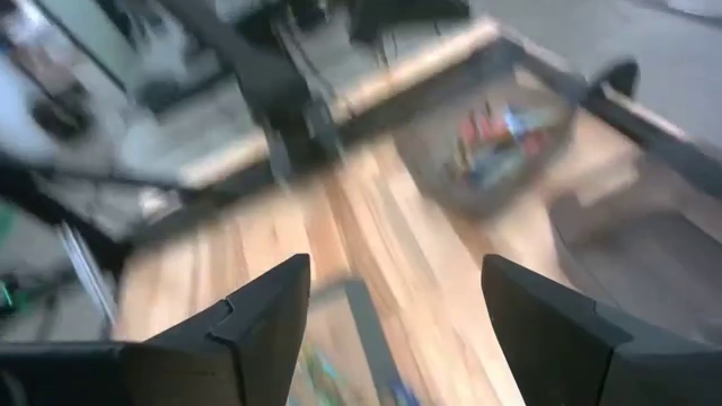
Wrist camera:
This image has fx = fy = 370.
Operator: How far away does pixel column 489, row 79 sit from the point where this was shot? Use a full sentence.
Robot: The depth of pixel column 489, row 79 is 52.2 cm.
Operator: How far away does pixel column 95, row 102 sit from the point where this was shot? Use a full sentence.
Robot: The depth of pixel column 95, row 102 is 366.8 cm.
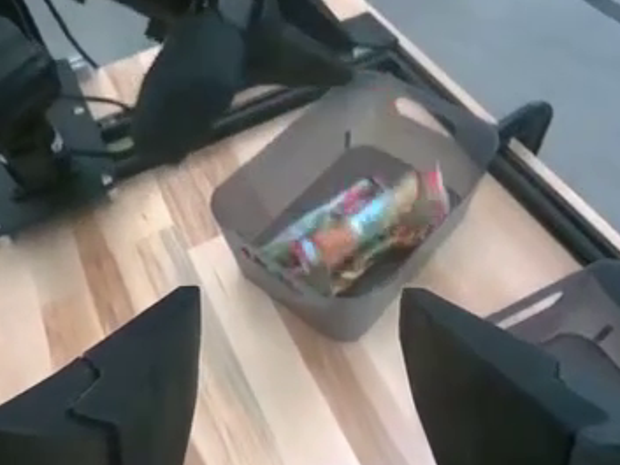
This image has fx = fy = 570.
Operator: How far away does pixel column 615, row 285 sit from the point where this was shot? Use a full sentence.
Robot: The depth of pixel column 615, row 285 is 38.7 cm.
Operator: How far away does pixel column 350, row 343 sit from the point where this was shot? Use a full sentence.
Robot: The depth of pixel column 350, row 343 is 43.5 cm.
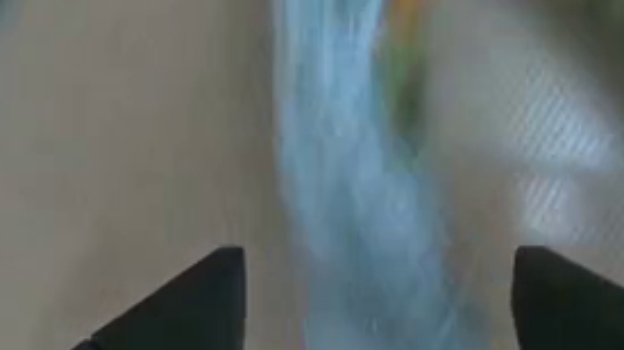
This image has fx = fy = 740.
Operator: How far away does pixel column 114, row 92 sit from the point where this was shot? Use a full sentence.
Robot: The depth of pixel column 114, row 92 is 13.3 cm.
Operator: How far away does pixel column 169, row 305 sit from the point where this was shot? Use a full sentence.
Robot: The depth of pixel column 169, row 305 is 8.5 cm.
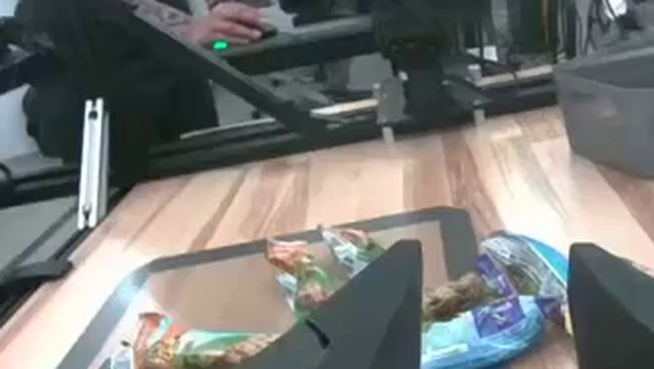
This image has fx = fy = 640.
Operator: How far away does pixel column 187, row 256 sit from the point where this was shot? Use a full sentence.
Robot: The depth of pixel column 187, row 256 is 58.3 cm.
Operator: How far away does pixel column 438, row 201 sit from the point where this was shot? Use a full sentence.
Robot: The depth of pixel column 438, row 201 is 56.2 cm.
